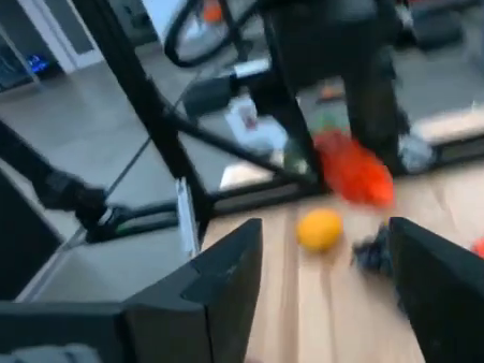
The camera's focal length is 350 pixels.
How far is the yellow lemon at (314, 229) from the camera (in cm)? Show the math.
True size ≈ 6.9 cm
Edges: (297, 229), (342, 229)
Size in the image = 342 − 297 = 45 px
Distance from the camera = focal length × true size ÷ size in the image = 350 × 6.9 ÷ 45 = 53.7 cm
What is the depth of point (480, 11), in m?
3.66
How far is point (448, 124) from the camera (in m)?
0.70
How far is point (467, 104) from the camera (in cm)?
230.5
